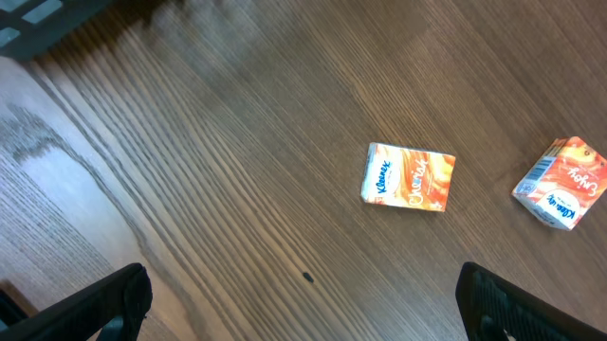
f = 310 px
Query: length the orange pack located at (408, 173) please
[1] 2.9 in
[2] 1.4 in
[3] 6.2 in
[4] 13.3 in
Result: [1]
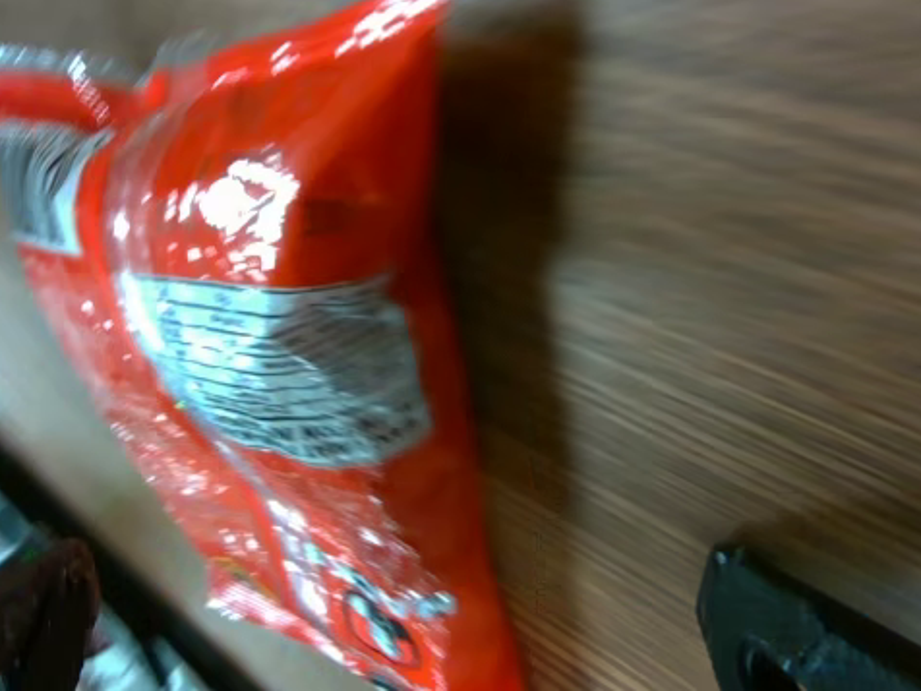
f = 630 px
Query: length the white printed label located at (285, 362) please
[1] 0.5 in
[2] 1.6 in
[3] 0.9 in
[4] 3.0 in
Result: [2]
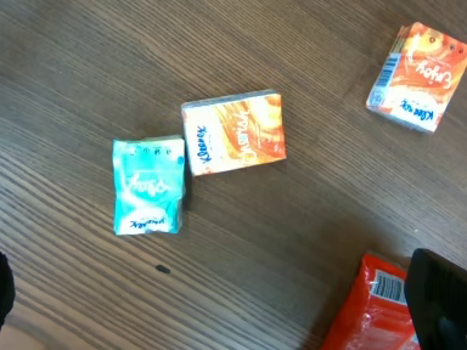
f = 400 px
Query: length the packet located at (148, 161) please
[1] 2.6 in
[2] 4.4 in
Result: [1]
